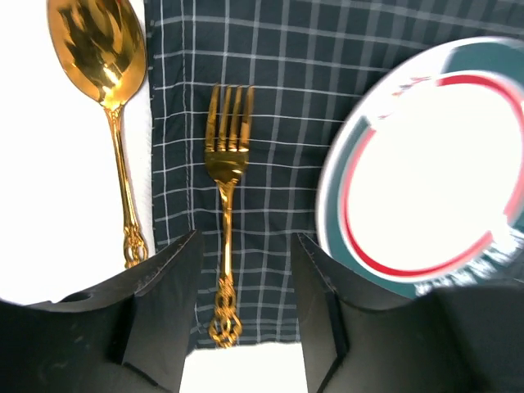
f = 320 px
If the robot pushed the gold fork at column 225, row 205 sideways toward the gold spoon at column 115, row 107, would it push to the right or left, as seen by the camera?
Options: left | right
left

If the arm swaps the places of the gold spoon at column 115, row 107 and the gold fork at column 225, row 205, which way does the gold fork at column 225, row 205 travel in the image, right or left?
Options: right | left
left

